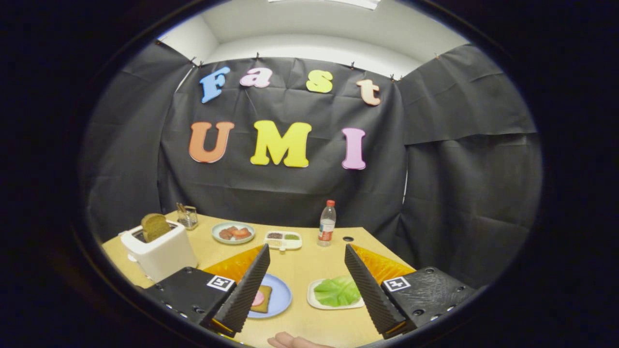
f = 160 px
Camera-to-leafy greens at pixel column 337, row 290 range? In cm, please. A rough figure will do. Digits only.
31
What's the range from the camera to the divided sauce dish at pixel column 283, row 239? In cm, please. A rough figure will do. Digits only.
62
Could you check which is nearer to the camera, the wooden table at pixel column 309, row 268 or the spot at pixel column 430, row 222?
wooden table at pixel column 309, row 268
Guess how far the spot at pixel column 233, row 166 is from the lens. In cm, please. A rough figure will do. Digits only.
87
closest to cam between the spot at pixel column 394, row 79 and the spot at pixel column 241, row 224?
spot at pixel column 241, row 224
